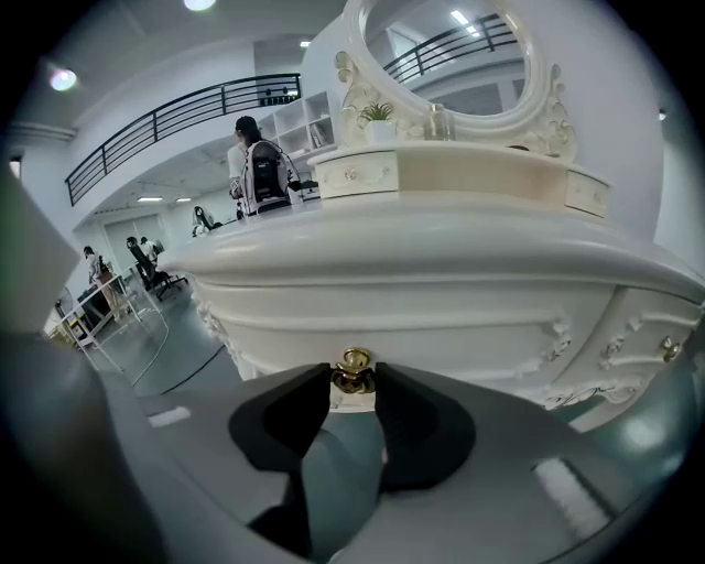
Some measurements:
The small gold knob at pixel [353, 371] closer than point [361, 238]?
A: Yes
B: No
B
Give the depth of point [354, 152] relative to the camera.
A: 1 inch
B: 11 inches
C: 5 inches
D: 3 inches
B
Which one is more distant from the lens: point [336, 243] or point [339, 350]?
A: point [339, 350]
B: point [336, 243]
A
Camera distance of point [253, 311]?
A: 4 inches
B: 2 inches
A
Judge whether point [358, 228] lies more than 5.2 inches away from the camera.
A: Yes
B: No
B
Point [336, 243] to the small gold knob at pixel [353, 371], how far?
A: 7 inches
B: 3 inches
B
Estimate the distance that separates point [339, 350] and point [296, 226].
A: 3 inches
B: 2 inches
A
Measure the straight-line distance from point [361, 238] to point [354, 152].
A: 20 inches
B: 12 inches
B
